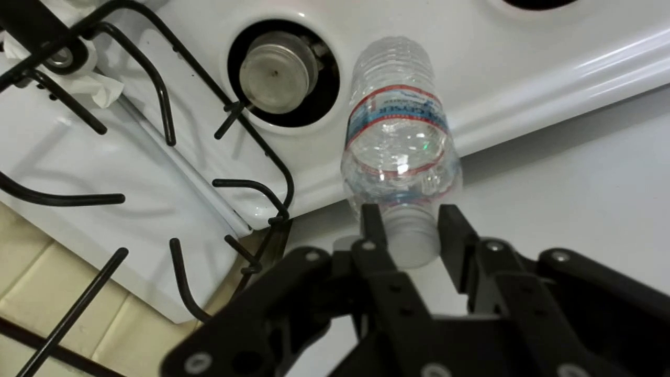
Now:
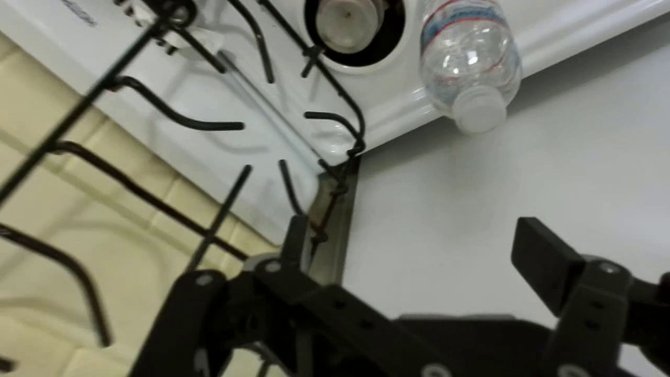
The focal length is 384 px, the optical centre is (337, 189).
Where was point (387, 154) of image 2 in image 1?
[320, 220]
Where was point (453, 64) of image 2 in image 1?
[373, 156]
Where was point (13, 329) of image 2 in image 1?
out of view
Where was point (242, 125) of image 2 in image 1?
[122, 198]
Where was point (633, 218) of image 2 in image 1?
hidden
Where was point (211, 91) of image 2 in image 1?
[107, 143]
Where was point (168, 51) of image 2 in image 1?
[51, 96]
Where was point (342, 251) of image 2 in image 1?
hidden
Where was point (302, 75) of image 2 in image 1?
[216, 136]
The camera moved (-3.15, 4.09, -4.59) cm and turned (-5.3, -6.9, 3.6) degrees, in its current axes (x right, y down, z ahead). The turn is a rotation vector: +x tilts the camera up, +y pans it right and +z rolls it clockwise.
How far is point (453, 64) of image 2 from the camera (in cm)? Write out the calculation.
Same point in image 1: (373, 156)
Lens distortion: small
Corrected for the turn = (373, 156) rotated by (5.3, 6.9, -3.6) degrees = (418, 115)
Shift in y = 115 − 64 = 51 px
Pixels from centre = 115 − 189 = -74 px
Depth = (focal length × move down − pixels from centre × move ahead) / shift = (384 × 4.09 − (-74) × (-4.59)) / 51 = (1570.56 − 339.66) / 51 = 1230.9 / 51 = 24.1 cm
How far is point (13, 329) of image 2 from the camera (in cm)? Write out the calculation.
Same point in image 1: out of view, so can't triangulate
Depth ≈ 25.7 cm
